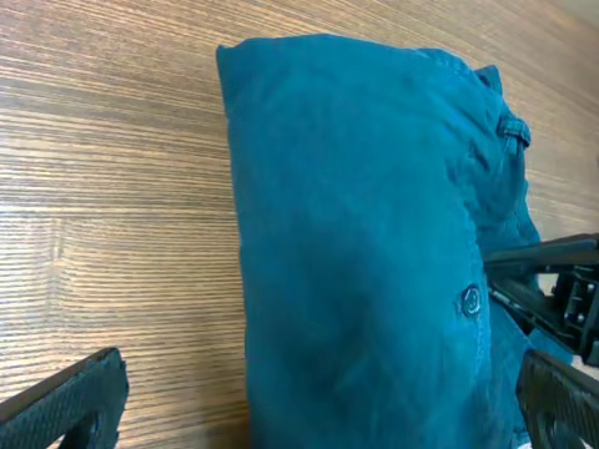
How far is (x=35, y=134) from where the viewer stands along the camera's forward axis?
19.1 centimetres

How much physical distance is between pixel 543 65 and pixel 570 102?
55mm

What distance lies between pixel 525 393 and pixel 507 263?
18.8 centimetres

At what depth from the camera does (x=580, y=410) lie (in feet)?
0.228

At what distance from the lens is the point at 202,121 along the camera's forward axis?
0.227 metres

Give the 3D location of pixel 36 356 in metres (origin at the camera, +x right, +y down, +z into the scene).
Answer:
(-0.110, 0.055, 0.176)

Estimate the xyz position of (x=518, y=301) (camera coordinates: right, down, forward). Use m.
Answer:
(0.144, 0.051, 0.257)

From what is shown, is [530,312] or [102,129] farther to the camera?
[530,312]

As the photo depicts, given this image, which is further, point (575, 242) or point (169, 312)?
point (575, 242)

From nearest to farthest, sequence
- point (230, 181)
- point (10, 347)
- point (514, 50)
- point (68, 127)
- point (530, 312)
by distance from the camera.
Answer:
point (10, 347)
point (68, 127)
point (230, 181)
point (530, 312)
point (514, 50)

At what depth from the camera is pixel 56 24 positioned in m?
0.202

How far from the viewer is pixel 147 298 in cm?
19.9

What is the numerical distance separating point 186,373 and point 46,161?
118 millimetres

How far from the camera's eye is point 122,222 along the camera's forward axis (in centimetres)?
20.0

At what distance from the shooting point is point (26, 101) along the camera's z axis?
19.1 centimetres

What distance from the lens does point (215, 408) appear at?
20.4cm

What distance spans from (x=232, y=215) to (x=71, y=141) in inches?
3.29
